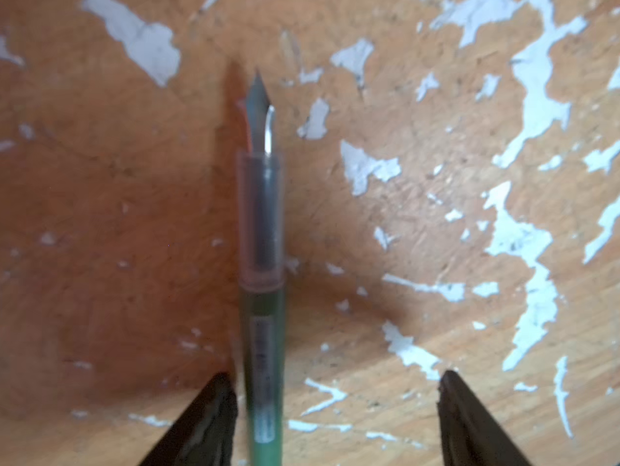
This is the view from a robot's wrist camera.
**how much sideways and how much vertical for the gripper to target the green pen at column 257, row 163
Use a full sentence.**
In its own frame, the gripper should go toward the green pen by 1.7 centimetres left and 6.1 centimetres up.

**How far must the jaws travel forward to reach the level of the green pen? Use a full sentence.**
The forward distance from the fingertips along the gripper's pointing direction to the green pen is 0.8 centimetres.

